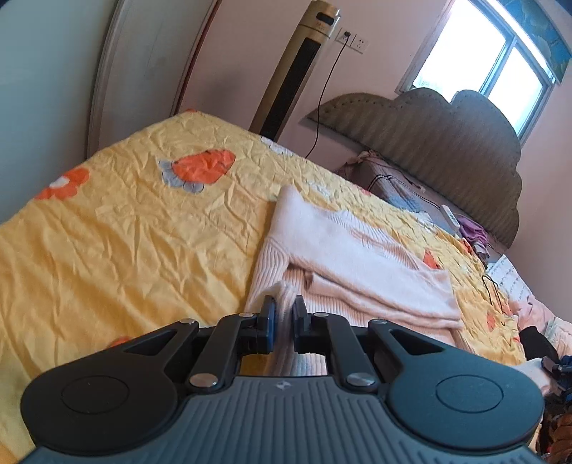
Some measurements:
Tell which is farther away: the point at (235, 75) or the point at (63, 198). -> The point at (235, 75) is farther.
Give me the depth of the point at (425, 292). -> I'd say 47.9 centimetres.
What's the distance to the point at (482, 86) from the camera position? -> The camera is 118.7 centimetres from the point at (482, 86).
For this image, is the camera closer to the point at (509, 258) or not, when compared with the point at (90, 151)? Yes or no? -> No.
